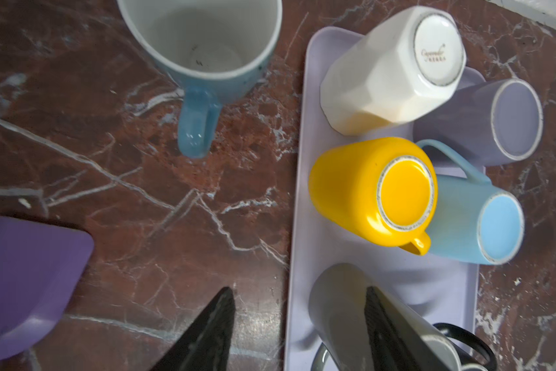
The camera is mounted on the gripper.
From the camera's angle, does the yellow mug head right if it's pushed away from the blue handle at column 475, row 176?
No.
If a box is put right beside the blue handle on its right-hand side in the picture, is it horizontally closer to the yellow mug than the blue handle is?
No.
